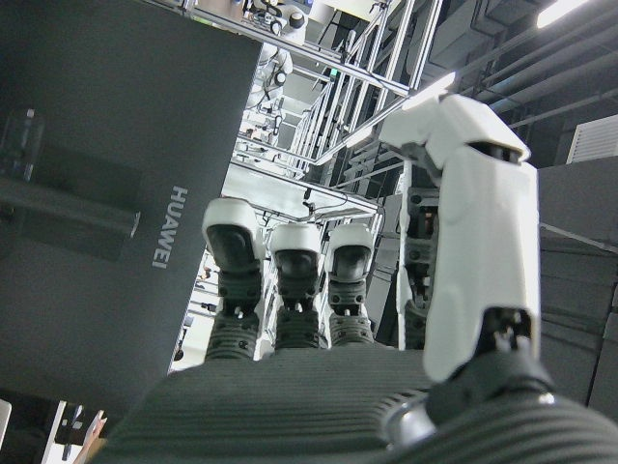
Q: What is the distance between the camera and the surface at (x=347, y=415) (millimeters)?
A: About 86 millimeters from the camera.
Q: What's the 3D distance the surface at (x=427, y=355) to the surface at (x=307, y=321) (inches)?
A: Somewhere around 4.1 inches.
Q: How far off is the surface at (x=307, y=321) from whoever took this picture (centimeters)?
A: Depth: 19.1 centimeters.
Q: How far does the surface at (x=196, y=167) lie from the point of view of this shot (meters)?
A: Approximately 0.566 meters.
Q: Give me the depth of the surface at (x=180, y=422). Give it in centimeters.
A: Maybe 8.6 centimeters.
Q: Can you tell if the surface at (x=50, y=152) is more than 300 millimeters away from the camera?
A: yep
